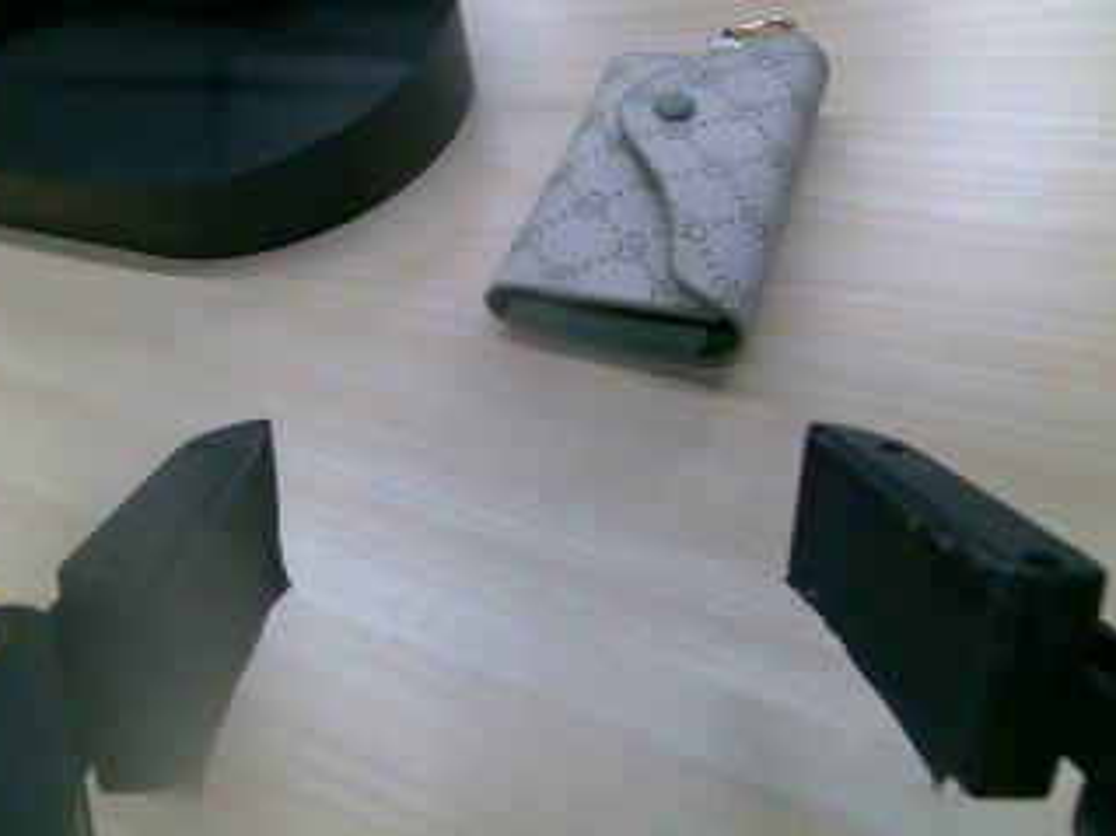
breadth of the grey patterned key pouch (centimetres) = 6.0
